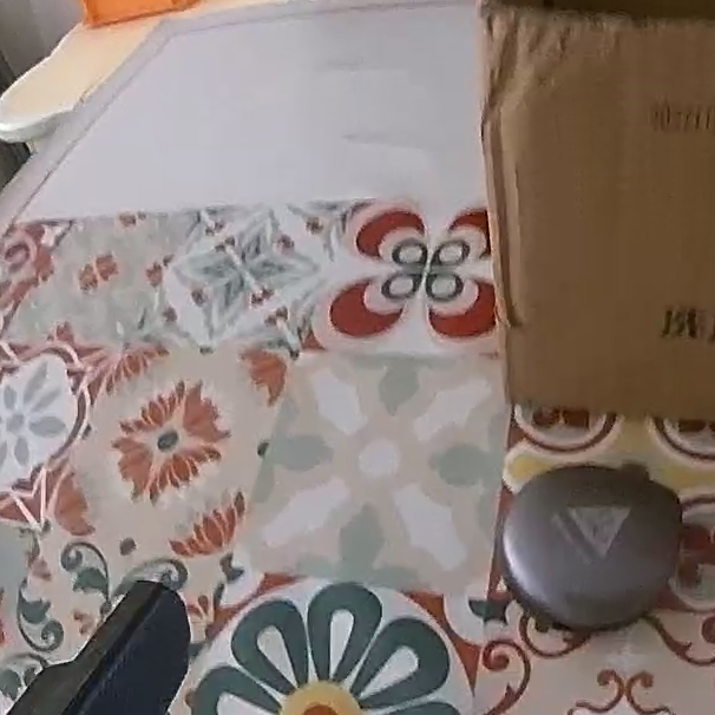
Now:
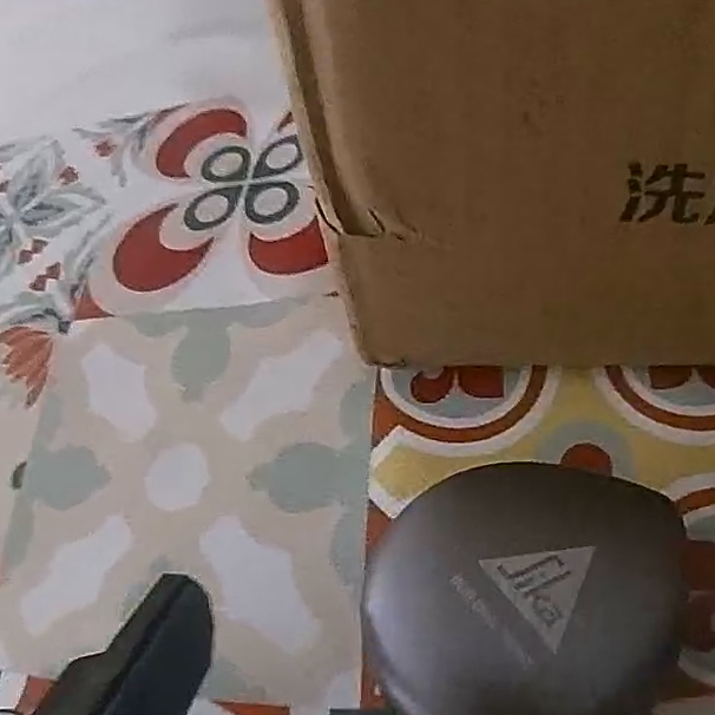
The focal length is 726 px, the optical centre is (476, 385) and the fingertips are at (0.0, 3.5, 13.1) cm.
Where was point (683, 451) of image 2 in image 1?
[693, 471]
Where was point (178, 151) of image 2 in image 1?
[373, 238]
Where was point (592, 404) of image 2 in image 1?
[642, 438]
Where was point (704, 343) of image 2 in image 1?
[713, 408]
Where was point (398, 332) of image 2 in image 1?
[530, 384]
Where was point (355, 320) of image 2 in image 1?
[506, 375]
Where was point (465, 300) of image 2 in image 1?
[572, 370]
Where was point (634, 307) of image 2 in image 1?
[669, 383]
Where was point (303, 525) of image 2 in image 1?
[460, 493]
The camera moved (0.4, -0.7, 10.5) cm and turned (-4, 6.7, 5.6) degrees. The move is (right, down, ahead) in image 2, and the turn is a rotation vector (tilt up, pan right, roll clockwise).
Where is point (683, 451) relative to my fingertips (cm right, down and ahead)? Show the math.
Match in image 1: (693, 471)
Lens distortion: small
With the camera's turn undone = (693, 471) rotated by (4, -6.7, -5.6) degrees = (607, 402)
Shift in x = 607 − 683 = -76 px
Pixels from centre = 607 − 476 = 131 px
Depth = (focal length × move right − pixels from centre × move ahead) ÷ shift = (726 × 0.4 − 131 × 10.5) ÷ (-76) = (290.4 − 1375.5) ÷ (-76) = -1085.1 ÷ (-76) = 14.3 cm
Right of the camera = (x − centre x) × depth ÷ focal length = (683 − 476) × 14.3 ÷ 726 = 4.1 cm
Down from the camera = (y − centre y) × depth ÷ focal length = (451 − 385) × 14.3 ÷ 726 = 1.3 cm
Offset = (right, down, depth) − fingertips = (4.1, 1.3, 14.3) − (0.0, 3.5, 13.1) = (4.1, -2.2, 1.2) cm
Between the fingers? no
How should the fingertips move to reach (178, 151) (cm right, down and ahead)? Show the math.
Match in image 1: (373, 238)
Lens distortion: too large to triangulate
Depth by eye ≈ 22.2 cm
Right of the camera ≈ -10.1 cm
Down from the camera ≈ -7.9 cm
Offset = (right, down, depth) − fingertips = (-10.1, -7.9, 22.2) − (0.0, 3.5, 13.1) = (-10.1, -11.4, 9.1) cm
Between the fingers? no
